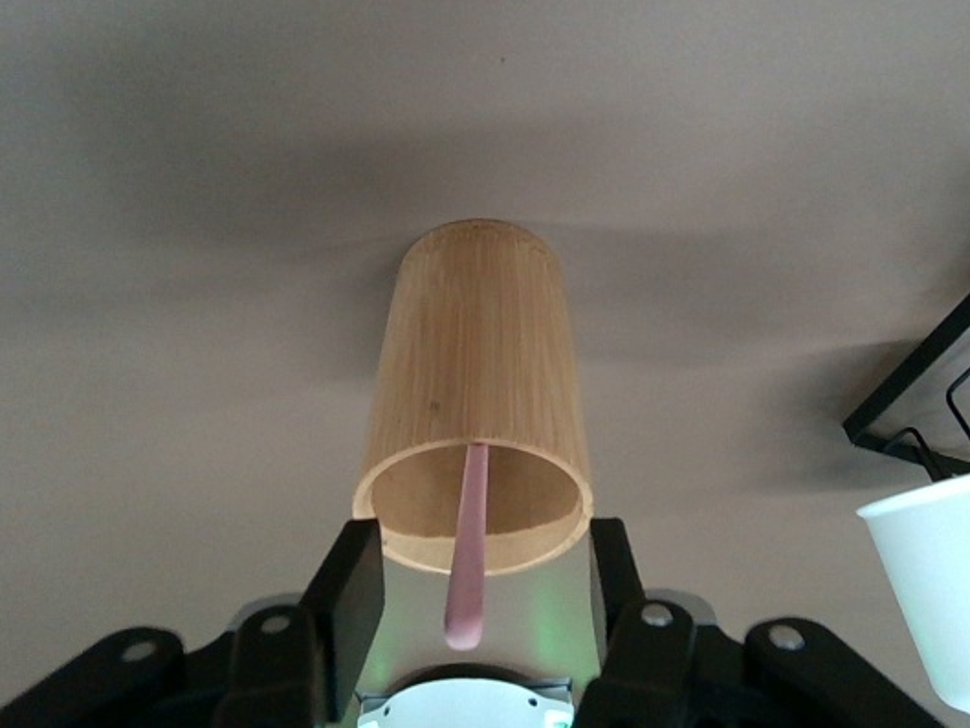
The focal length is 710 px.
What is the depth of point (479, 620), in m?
0.140
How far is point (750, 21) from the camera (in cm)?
26.8
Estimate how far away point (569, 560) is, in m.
0.494
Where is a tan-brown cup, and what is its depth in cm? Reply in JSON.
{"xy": [477, 369], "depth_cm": 24.2}
